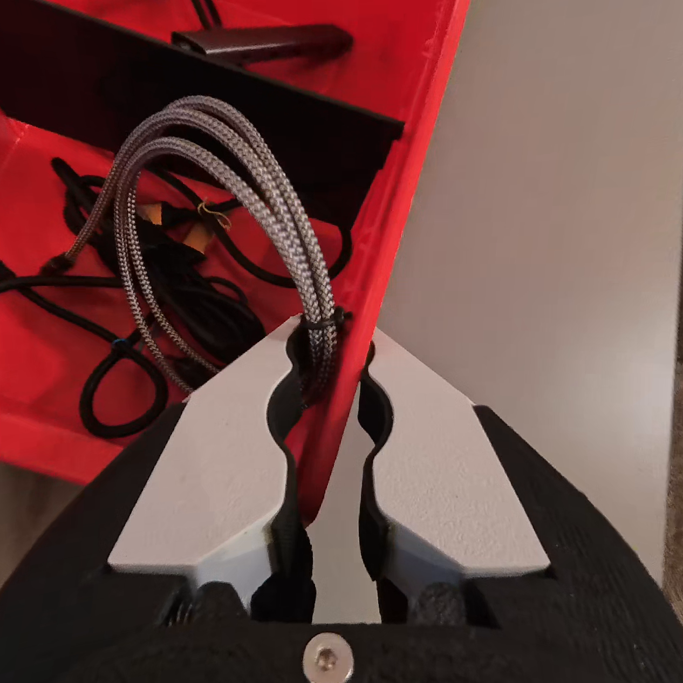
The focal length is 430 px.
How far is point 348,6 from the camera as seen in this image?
0.838ft

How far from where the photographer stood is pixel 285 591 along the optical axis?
0.175 m

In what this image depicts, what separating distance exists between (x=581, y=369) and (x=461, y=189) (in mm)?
122

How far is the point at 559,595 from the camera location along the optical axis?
0.059 m

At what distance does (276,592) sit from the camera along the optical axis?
174mm

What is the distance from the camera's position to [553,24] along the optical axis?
0.314 metres

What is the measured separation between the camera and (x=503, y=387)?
225mm

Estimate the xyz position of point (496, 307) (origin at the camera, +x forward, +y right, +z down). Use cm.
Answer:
(23.9, 8.4, -1.7)

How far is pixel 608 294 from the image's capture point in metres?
0.250

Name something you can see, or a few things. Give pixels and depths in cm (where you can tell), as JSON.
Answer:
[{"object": "grey braided cable", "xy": [263, 200]}, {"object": "red bin", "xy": [431, 76], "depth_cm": 14.4}]

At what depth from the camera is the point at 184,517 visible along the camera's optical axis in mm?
69

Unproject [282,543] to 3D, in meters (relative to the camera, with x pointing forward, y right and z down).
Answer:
(0.071, -0.010, 0.034)
